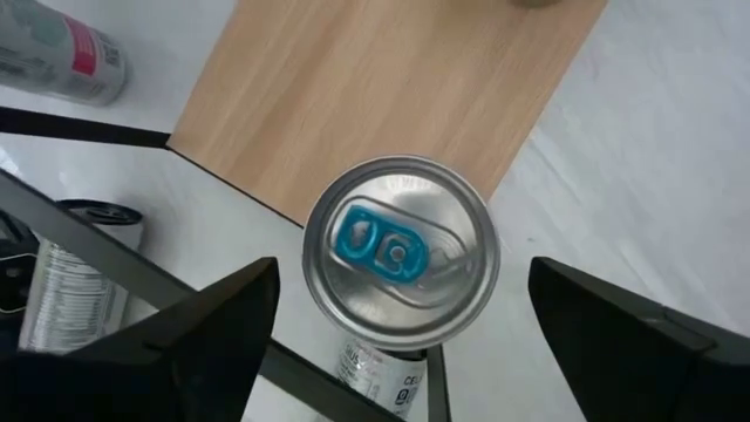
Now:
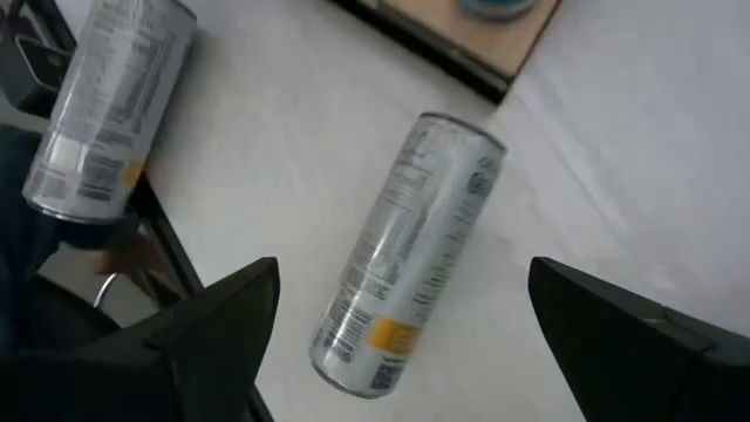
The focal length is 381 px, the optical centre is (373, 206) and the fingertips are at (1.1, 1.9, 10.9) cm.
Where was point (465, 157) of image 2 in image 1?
[392, 379]
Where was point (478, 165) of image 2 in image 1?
[405, 384]
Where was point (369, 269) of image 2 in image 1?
out of view
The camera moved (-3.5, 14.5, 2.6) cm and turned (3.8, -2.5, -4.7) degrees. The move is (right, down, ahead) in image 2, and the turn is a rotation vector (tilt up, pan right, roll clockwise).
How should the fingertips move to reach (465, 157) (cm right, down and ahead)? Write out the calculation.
Match in image 1: (392, 379)
Lens distortion: small
Without the rotation = (392, 379) rotated by (-3.8, 2.5, 4.7) degrees = (394, 413)
Parallax in y = 413 - 157 = 256 px
Pixels from centre = 413 - 206 = 207 px
Depth = (focal length * move down - pixels from centre * move ahead) / parallax = (381 * 14.5 - 207 * 2.6) / 256 = (5524.5 - 538.2) / 256 = 4986.3 / 256 = 19.5 cm
Right of the camera = (x - centre x) * depth / focal length = (465 - 373) * 19.5 / 381 = 4.7 cm
Down from the camera = (y - centre y) * depth / focal length = (157 - 206) * 19.5 / 381 = -2.5 cm
From the fingertips = (right, down, depth) - fingertips = (4.7, -2.5, 19.5) - (1.1, 1.9, 10.9) = (3.6, -4.4, 8.6) cm
If I closed now, would that point be between the fingertips? no
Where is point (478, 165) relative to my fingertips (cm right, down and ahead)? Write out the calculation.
Match in image 1: (405, 384)
Lens distortion: small
Without the rotation = (405, 384) rotated by (-3.8, 2.5, 4.7) degrees = (407, 419)
Parallax in y = 419 - 165 = 254 px
Pixels from centre = 419 - 206 = 213 px
Depth = (focal length * move down - pixels from centre * move ahead) / parallax = (381 * 14.5 - 213 * 2.6) / 254 = (5524.5 - 553.8) / 254 = 4970.7 / 254 = 19.6 cm
Right of the camera = (x - centre x) * depth / focal length = (478 - 373) * 19.6 / 381 = 5.4 cm
Down from the camera = (y - centre y) * depth / focal length = (165 - 206) * 19.6 / 381 = -2.1 cm
From the fingertips = (right, down, depth) - fingertips = (5.4, -2.1, 19.6) - (1.1, 1.9, 10.9) = (4.3, -4.0, 8.7) cm
If I closed now, would that point be between the fingertips? no
